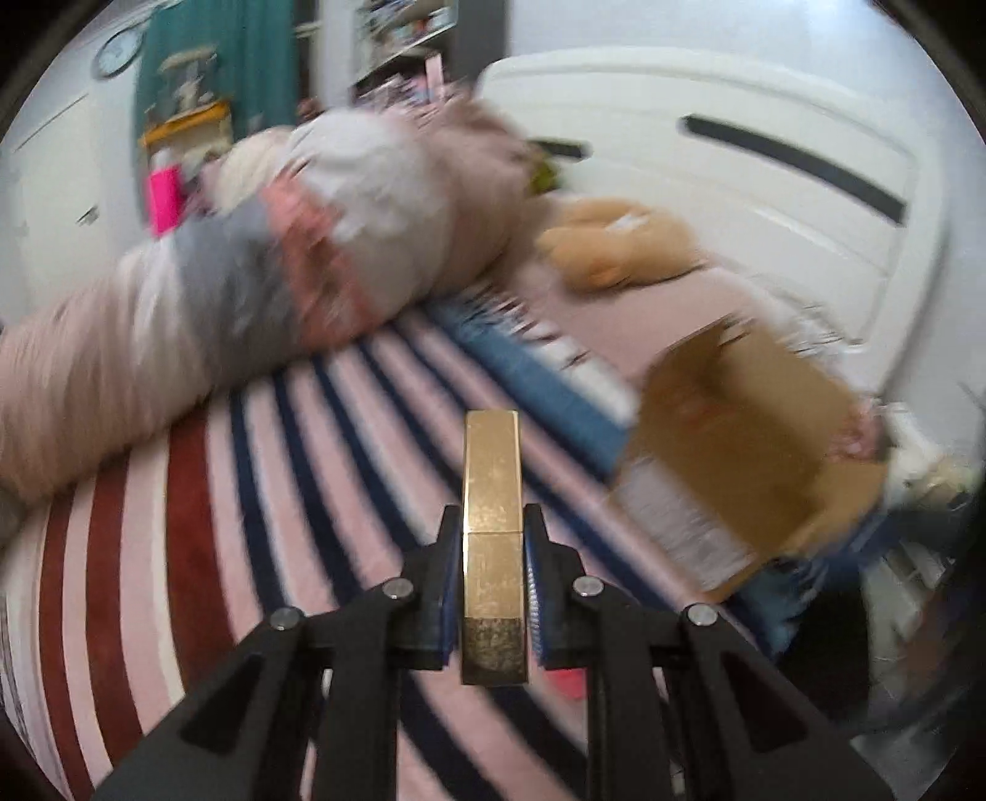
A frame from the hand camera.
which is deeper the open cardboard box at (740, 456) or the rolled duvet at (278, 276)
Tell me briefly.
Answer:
The rolled duvet is farther.
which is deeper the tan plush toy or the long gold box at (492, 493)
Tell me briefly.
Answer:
The tan plush toy is farther.
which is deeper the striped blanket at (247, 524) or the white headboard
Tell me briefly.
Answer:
The white headboard is farther.
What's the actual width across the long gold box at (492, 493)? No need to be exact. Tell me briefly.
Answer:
Around 18 mm, I'd say.
